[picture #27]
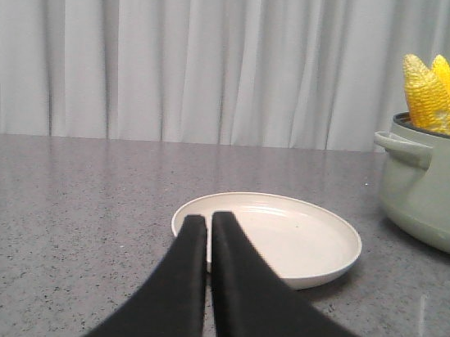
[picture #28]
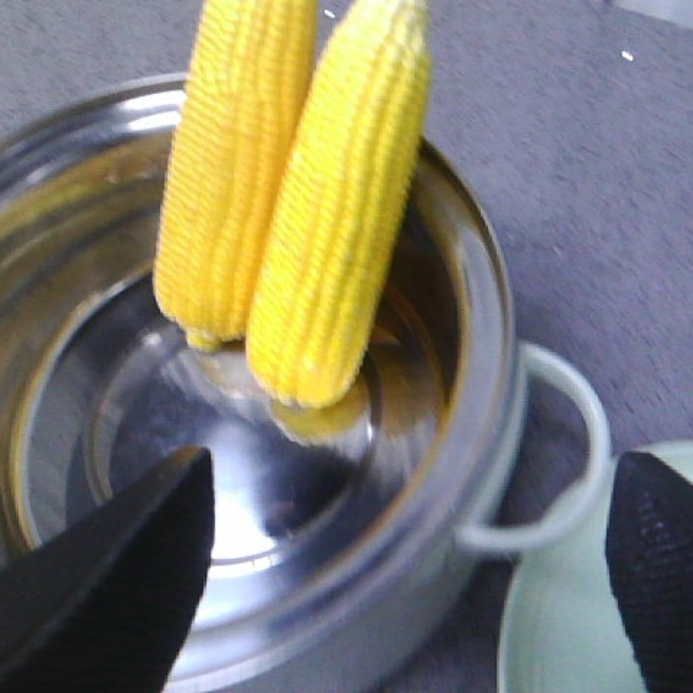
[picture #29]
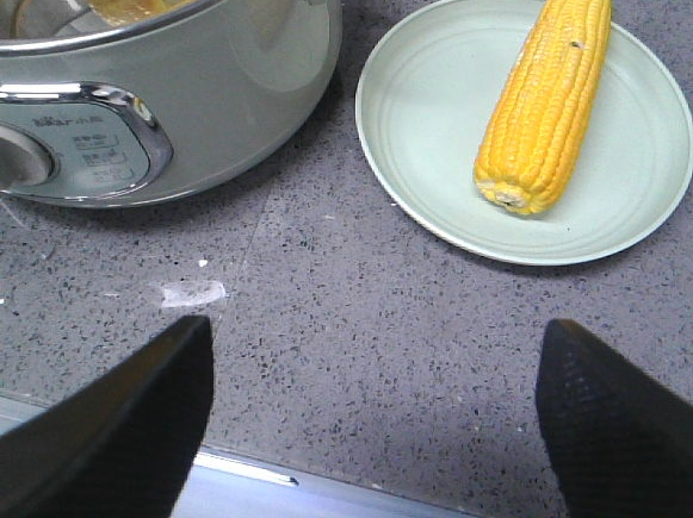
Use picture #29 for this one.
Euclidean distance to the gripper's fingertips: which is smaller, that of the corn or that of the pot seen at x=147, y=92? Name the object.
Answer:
pot
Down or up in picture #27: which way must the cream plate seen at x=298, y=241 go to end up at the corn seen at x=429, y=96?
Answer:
up
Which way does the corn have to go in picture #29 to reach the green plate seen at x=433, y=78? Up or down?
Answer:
up
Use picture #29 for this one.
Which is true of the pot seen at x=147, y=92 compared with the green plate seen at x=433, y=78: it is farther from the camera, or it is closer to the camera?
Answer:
closer
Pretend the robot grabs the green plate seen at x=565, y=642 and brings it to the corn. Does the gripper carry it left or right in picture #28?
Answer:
left
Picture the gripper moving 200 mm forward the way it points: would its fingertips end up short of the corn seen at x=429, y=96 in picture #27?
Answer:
yes
